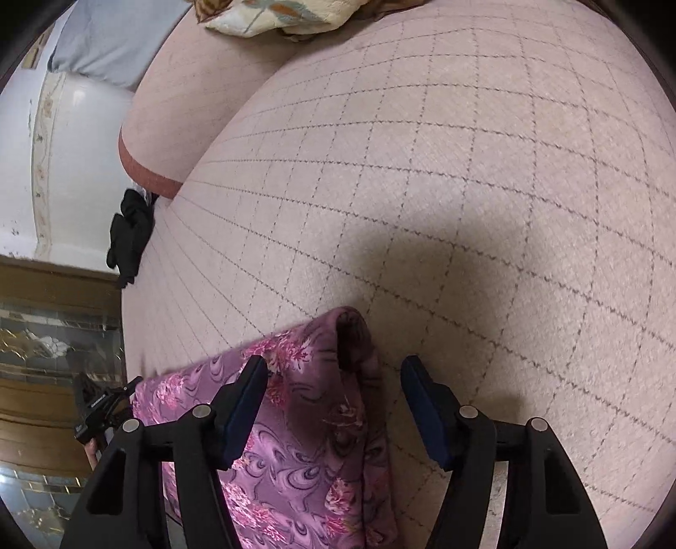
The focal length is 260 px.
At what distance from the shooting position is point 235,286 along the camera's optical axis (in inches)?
8.19

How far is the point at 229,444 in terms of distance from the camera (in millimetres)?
67

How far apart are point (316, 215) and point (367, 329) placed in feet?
0.269

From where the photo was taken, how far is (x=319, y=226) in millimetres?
158

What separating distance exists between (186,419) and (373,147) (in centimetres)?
16.4

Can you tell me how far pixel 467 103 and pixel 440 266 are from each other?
98 millimetres

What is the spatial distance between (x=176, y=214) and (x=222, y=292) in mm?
294

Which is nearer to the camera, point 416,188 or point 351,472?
point 351,472

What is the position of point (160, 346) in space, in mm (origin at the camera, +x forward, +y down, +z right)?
(332, 85, -270)

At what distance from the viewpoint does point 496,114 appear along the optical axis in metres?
0.093

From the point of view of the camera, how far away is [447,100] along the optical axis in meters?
0.112

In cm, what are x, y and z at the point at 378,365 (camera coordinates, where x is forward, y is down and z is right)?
(11.7, 3.4, 2.0)

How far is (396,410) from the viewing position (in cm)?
10.9

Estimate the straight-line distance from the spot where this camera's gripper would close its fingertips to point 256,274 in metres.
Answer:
0.099

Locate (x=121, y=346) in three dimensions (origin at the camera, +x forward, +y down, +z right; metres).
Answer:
(0.896, 0.256, -0.999)

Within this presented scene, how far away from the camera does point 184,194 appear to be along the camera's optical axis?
0.393 m

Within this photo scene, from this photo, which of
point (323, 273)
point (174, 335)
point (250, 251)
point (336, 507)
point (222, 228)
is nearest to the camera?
point (336, 507)

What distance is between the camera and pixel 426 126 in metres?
0.120

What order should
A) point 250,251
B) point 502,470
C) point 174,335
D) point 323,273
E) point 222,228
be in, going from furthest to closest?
point 174,335 → point 222,228 → point 250,251 → point 323,273 → point 502,470

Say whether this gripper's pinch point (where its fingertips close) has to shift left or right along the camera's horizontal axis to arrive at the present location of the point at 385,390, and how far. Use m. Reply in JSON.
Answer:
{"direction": "right", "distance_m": 0.022}

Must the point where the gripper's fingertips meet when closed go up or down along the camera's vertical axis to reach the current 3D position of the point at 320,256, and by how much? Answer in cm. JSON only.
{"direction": "up", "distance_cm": 5.8}

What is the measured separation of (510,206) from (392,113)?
0.319ft

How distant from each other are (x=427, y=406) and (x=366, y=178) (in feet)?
0.404

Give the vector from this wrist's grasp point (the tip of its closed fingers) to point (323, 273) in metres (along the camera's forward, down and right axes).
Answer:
(0.020, -0.047, -0.008)

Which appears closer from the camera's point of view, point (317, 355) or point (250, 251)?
point (317, 355)

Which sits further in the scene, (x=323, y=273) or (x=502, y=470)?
(x=323, y=273)

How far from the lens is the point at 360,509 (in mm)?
92
